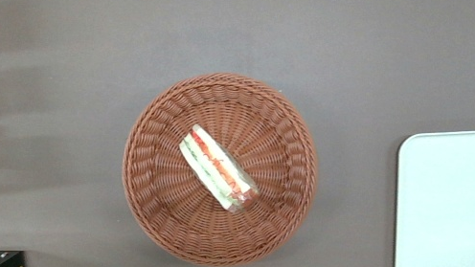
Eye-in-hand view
[request] Compared with 50 cm, is the wicker basket at (148, 208) narrower?
[reply] Yep
[request] Look at the cream tray at (460, 208): is the sandwich at (218, 167) to its left or its right in the photo?
[reply] Left
[request] Seen from the wrist camera, is moving the wicker basket at (148, 208) toward the cream tray at (460, 208) a move to the right or to the left?
[reply] Right
